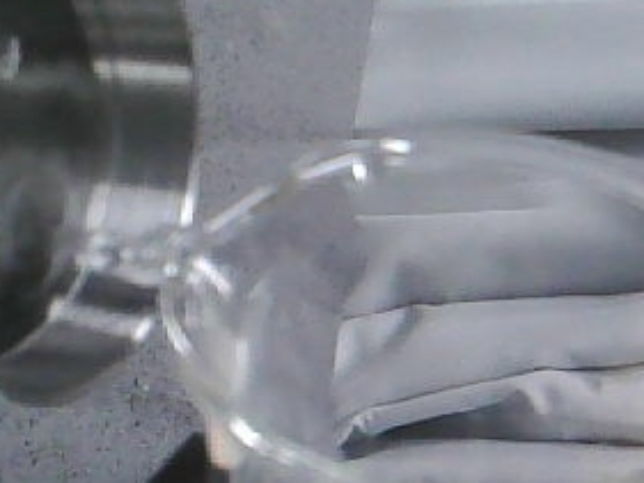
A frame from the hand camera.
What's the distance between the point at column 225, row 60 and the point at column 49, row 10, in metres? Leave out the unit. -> 0.406
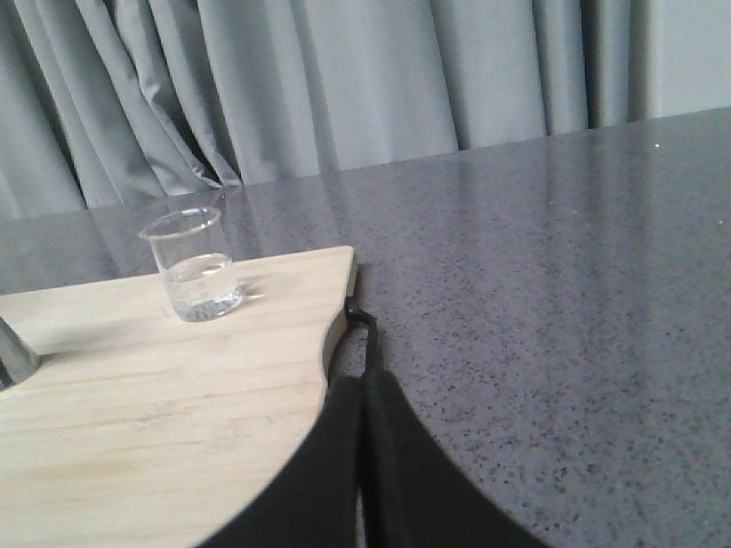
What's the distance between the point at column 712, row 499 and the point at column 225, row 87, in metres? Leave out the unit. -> 0.658
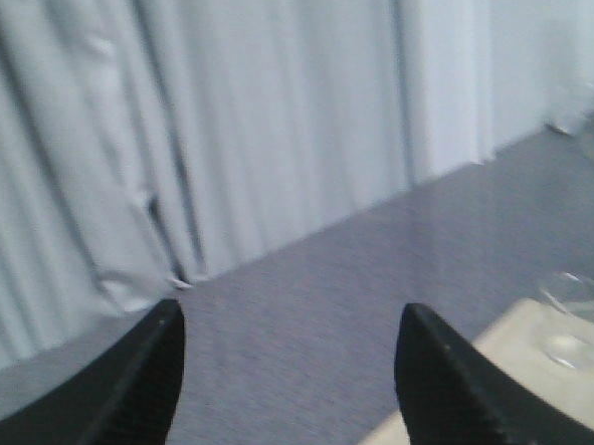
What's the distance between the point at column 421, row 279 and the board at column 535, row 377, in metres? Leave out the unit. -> 0.209
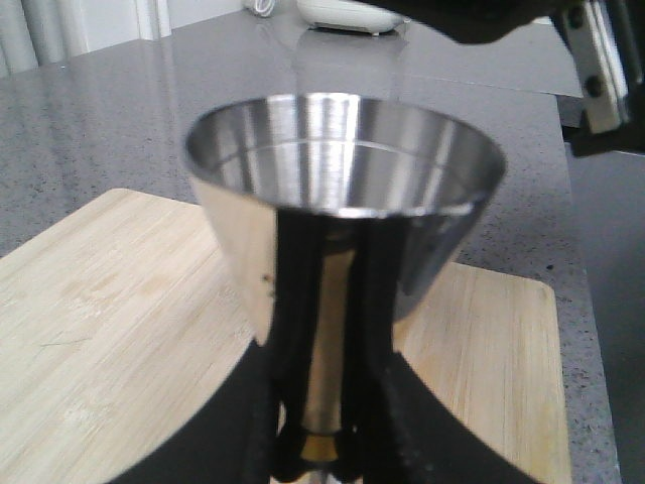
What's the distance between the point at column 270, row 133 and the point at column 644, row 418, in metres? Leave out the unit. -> 0.214
